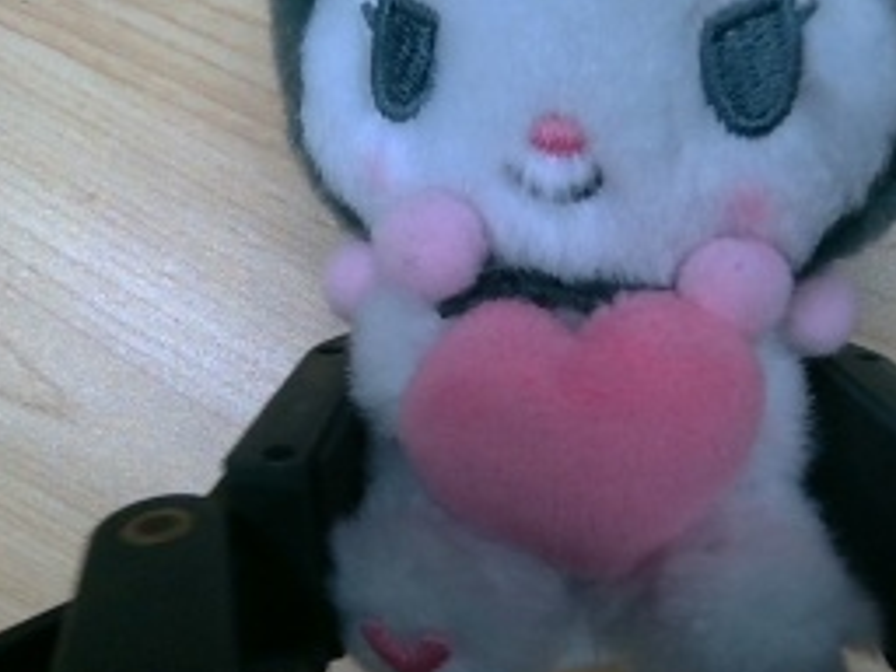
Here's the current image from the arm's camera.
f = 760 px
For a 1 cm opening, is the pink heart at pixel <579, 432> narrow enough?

no

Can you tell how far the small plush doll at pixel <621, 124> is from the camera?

6 cm

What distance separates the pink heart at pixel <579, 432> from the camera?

6 cm

